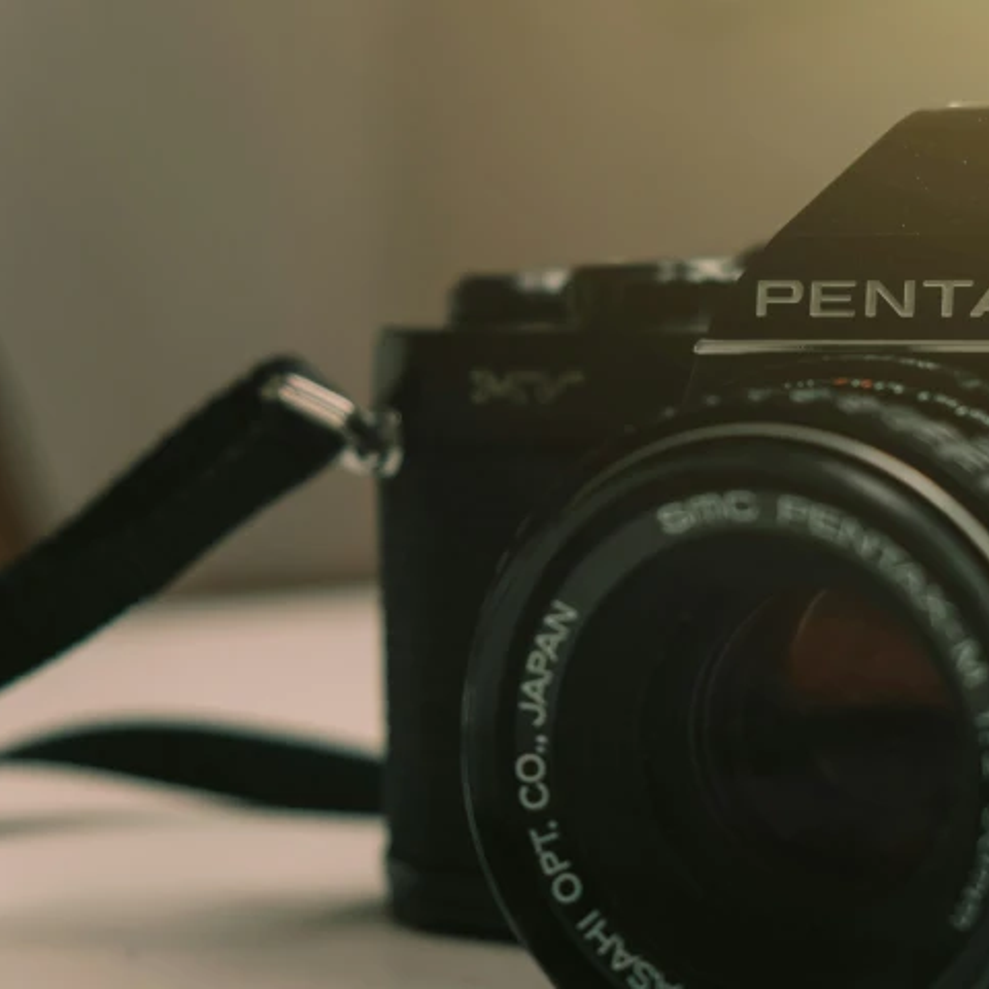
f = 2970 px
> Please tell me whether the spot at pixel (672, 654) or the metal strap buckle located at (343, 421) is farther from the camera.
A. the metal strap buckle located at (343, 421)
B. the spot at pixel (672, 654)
A. the metal strap buckle located at (343, 421)
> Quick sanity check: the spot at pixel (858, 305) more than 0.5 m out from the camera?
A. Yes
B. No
B. No
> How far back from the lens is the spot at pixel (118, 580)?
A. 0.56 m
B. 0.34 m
B. 0.34 m
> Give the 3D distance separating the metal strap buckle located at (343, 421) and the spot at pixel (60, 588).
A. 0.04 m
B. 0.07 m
A. 0.04 m
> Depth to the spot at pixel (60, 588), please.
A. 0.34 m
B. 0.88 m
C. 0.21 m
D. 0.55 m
A. 0.34 m
